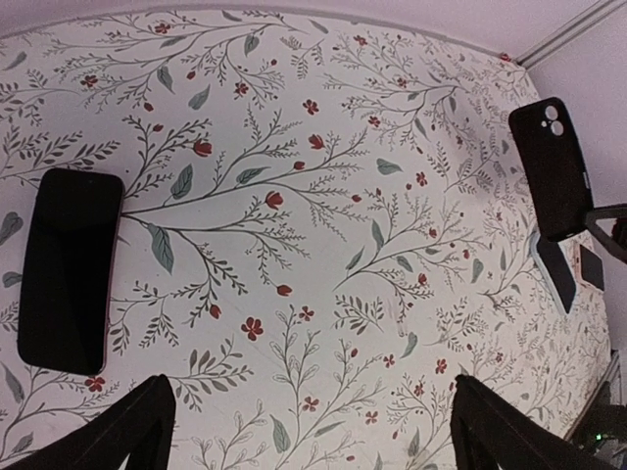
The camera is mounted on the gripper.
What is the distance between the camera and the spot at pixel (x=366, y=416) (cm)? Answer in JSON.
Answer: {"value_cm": 26.1}
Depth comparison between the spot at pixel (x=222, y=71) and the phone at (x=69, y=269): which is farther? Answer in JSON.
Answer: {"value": "spot at pixel (x=222, y=71)"}
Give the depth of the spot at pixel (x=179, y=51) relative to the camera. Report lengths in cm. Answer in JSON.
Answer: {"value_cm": 27.2}
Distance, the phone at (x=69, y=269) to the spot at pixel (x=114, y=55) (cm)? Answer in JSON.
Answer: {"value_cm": 19.8}
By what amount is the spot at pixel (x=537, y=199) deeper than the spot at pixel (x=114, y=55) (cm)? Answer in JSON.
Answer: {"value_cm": 5.2}
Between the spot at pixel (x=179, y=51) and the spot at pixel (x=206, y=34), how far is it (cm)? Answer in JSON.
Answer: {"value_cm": 3.7}
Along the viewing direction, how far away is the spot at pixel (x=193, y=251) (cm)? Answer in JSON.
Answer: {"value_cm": 23.9}
